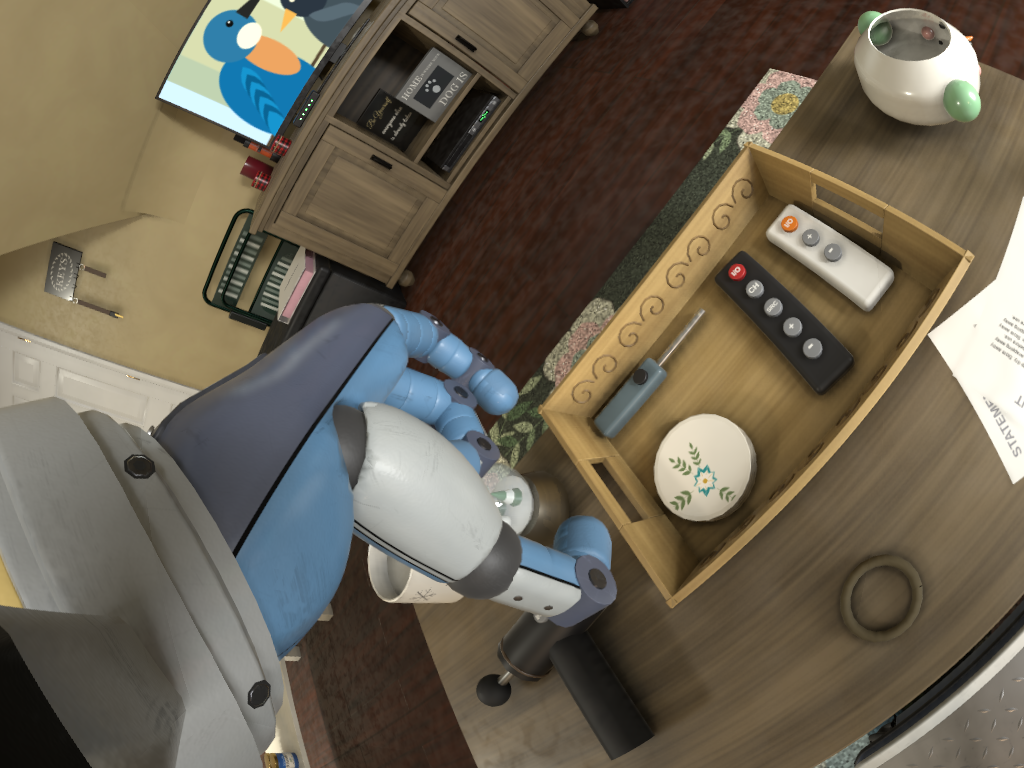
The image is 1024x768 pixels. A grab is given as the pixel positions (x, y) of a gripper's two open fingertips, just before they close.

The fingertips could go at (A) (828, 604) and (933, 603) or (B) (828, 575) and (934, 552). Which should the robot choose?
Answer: A

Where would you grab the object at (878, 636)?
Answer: [[829, 602], [933, 584]]

